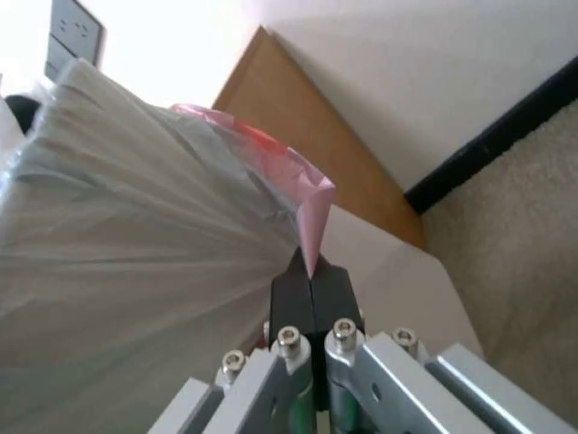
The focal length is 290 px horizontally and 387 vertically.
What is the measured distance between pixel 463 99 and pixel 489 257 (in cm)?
20.5

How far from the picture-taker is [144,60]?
1.899 ft

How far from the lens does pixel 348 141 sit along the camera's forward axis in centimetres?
53.7

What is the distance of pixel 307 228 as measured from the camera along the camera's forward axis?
0.13 m

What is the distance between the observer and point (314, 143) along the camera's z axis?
1.496ft

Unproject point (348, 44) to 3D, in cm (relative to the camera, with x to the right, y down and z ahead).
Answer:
(9.8, -22.1, 49.0)

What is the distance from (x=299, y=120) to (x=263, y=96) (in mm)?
67

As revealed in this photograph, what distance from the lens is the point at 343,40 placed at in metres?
0.49

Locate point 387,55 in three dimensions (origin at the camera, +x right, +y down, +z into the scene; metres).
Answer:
(0.162, -0.207, 0.486)

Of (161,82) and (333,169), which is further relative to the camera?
(161,82)

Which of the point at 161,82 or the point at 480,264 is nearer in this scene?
the point at 480,264

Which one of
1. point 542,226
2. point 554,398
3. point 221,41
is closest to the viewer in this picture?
point 554,398

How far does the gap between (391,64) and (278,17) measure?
0.20 meters

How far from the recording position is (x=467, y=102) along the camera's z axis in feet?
1.65

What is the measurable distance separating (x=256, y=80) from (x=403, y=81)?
0.26 m

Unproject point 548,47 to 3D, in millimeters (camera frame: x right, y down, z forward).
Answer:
(389, -196, 438)

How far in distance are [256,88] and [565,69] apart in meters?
0.47

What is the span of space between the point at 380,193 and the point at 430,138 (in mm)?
124

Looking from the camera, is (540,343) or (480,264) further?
(480,264)

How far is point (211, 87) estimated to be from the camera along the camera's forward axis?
22.84 inches

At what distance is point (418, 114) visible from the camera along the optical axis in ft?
1.74

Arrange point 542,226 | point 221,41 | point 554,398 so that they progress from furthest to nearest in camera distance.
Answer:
point 221,41 → point 542,226 → point 554,398

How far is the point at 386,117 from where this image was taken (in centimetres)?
54.2
